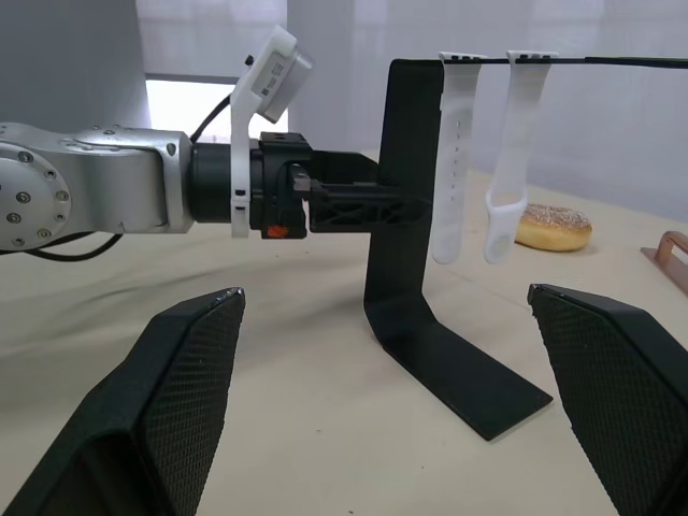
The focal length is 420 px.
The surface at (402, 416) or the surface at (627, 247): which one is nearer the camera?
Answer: The surface at (402, 416)
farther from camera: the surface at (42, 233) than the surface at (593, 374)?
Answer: Yep
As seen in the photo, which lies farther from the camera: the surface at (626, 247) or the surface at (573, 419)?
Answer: The surface at (626, 247)
